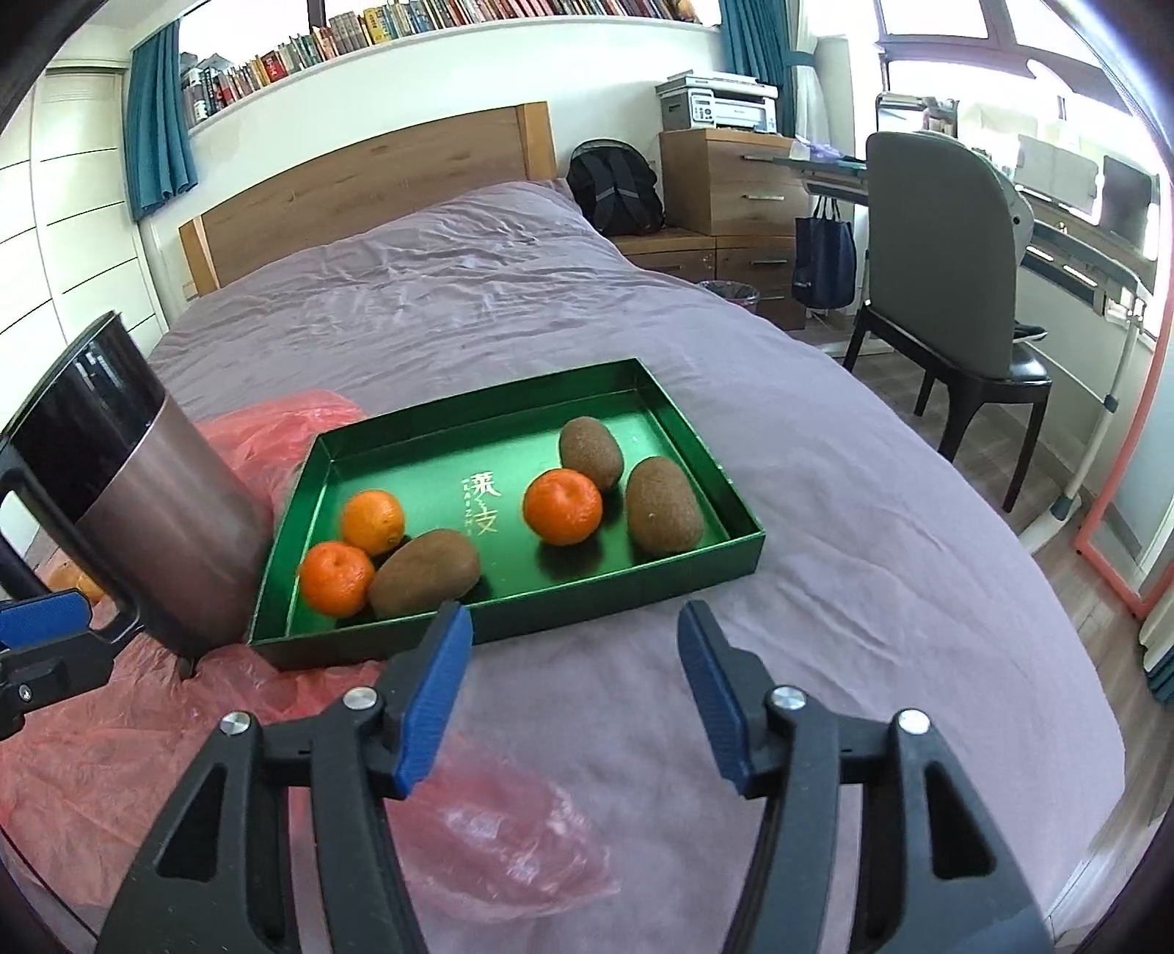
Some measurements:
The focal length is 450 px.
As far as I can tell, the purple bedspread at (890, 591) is 0.197 m from the camera.
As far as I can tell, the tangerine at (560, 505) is 0.247 m from the camera.
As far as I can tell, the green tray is 0.357 m from the camera.
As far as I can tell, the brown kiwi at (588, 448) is 0.286 m from the camera.
